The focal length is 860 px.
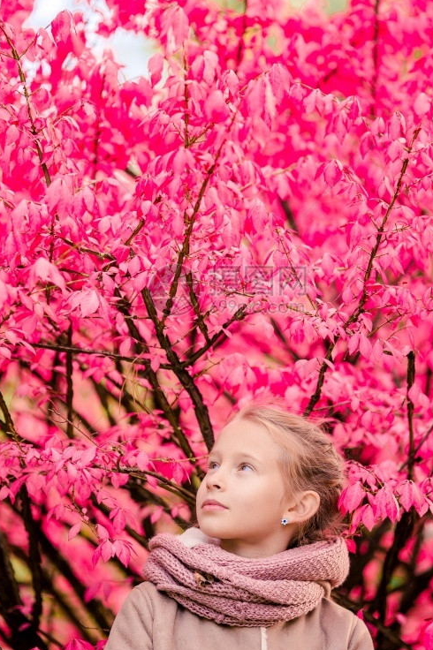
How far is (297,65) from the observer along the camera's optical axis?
4.35 meters

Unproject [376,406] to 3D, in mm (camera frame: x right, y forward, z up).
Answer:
(697, 3774, -356)

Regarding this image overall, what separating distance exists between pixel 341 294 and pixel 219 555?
1.26m

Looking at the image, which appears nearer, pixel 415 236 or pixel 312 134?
pixel 415 236

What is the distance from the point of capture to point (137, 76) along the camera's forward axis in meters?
3.85

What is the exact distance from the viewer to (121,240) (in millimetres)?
3058

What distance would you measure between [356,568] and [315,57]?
2595 millimetres

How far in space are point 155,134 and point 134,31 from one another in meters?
1.14

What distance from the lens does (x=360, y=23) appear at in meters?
4.42

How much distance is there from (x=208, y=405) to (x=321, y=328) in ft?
5.07

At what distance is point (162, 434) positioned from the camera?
3.76 metres

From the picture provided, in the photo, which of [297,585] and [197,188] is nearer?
[297,585]

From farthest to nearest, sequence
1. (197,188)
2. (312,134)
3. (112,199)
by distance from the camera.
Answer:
(312,134) > (112,199) > (197,188)

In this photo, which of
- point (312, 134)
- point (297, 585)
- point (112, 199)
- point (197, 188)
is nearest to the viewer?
point (297, 585)

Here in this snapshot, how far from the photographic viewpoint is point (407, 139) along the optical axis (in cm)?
322

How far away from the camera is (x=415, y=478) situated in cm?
388

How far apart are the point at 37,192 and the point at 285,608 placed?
6.84ft

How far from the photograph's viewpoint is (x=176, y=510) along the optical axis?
389 centimetres

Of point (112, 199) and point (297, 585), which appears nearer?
point (297, 585)

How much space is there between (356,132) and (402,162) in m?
0.93

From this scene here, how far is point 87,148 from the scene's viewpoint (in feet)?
13.1

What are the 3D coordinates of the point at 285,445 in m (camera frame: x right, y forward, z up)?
(0.20, 2.47, -0.34)

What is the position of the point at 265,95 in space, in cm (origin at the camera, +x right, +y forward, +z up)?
(17, 288, 77)
